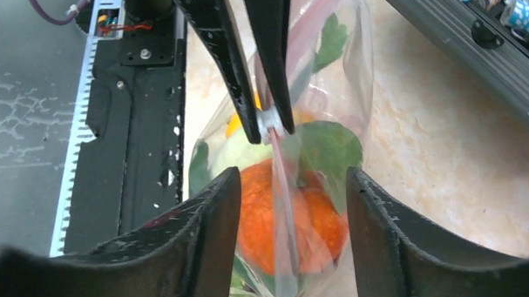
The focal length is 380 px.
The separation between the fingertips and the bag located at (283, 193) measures 13 millimetres.
